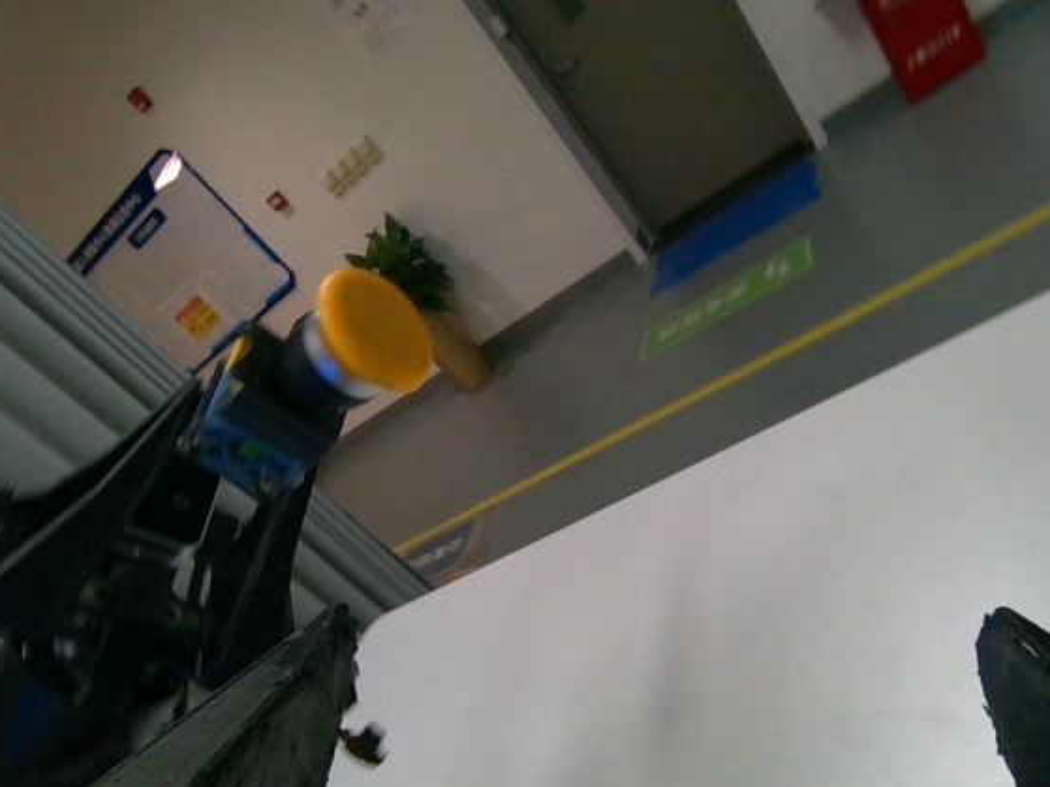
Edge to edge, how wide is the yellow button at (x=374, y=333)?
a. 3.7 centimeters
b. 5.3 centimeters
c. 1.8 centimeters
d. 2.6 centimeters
a. 3.7 centimeters
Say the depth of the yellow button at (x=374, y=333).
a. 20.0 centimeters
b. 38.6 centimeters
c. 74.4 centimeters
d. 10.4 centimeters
a. 20.0 centimeters
